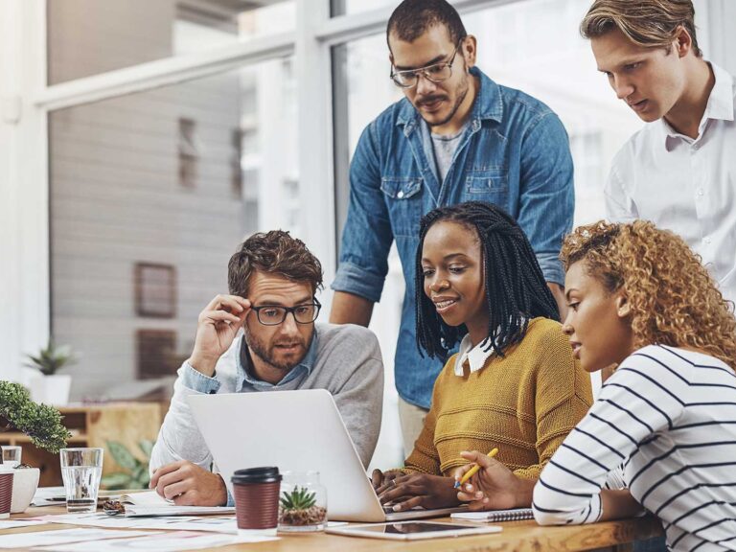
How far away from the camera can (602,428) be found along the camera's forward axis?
5.02 ft

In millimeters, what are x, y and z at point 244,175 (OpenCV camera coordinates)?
(-498, -405, 4497)

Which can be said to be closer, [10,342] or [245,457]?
[245,457]

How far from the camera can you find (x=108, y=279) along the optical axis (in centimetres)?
496

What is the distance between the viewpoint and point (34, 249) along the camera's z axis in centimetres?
517

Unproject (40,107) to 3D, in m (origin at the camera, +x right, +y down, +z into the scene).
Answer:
(-1.54, -0.79, 5.22)

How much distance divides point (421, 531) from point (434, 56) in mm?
1533

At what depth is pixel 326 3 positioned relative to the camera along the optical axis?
409 cm

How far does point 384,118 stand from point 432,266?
106 cm

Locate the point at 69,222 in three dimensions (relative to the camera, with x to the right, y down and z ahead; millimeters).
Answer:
(-1377, -245, 5124)

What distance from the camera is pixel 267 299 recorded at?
2302 mm

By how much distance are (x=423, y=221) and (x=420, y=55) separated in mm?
645

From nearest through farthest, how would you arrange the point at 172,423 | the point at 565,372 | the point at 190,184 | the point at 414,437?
the point at 565,372
the point at 172,423
the point at 414,437
the point at 190,184

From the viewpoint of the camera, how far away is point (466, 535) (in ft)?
4.83

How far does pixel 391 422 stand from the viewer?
12.7 feet

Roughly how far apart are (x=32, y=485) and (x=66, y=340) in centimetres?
314

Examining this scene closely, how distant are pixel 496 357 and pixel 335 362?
0.44 metres

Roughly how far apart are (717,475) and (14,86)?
4.39 meters

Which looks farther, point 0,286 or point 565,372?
point 0,286

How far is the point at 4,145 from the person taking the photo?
517 cm

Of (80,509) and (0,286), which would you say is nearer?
(80,509)

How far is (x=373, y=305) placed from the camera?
10.0 ft

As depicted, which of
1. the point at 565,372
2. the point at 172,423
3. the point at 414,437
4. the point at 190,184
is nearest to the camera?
the point at 565,372
